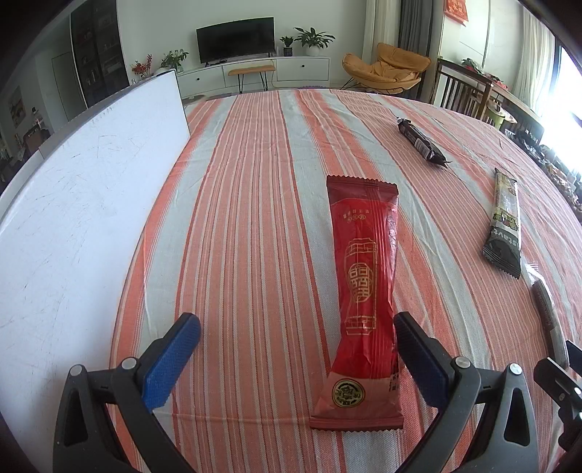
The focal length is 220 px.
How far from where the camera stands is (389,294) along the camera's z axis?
9.0 centimetres

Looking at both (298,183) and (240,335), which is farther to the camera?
(298,183)

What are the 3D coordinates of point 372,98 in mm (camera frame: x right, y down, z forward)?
(159, -306, 358)

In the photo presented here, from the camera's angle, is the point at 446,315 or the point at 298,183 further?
the point at 298,183

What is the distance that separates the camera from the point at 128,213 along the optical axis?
13.2 centimetres

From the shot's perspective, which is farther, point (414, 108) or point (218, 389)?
point (414, 108)

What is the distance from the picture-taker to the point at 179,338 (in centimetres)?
8.4

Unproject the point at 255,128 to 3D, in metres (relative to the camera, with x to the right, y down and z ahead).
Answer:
(-0.049, -0.153, 0.251)

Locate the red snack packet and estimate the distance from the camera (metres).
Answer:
(360, 298), 0.090 metres

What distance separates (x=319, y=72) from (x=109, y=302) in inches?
109.19

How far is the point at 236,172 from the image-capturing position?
0.192 m

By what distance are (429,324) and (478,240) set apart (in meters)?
0.102

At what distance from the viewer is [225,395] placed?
0.293 feet

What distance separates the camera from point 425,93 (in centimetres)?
164.1

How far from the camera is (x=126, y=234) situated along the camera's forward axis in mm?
130

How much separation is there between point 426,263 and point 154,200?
0.225 m

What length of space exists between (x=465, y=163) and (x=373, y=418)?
0.312 m

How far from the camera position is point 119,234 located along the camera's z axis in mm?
121
